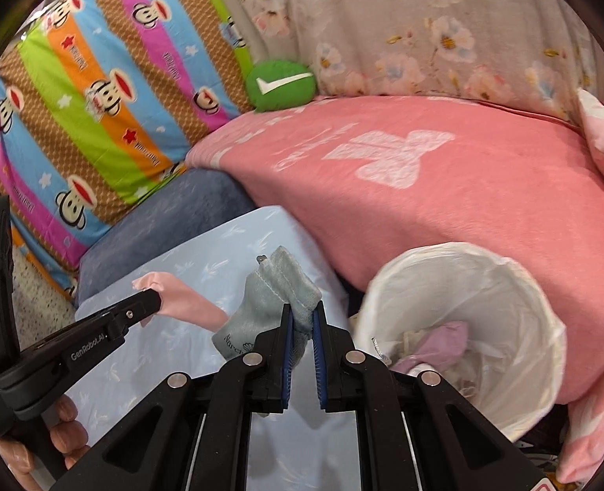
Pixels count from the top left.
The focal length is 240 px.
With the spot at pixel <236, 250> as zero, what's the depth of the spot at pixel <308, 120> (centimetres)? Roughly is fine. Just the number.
34
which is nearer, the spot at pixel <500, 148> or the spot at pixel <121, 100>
spot at pixel <500, 148>
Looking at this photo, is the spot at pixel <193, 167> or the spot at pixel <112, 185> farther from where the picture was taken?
spot at pixel <193, 167>
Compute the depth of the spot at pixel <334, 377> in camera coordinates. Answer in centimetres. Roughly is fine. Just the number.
7
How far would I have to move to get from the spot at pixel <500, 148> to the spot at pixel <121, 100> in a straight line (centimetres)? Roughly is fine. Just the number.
121
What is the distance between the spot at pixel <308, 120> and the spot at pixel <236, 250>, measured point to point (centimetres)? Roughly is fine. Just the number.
57
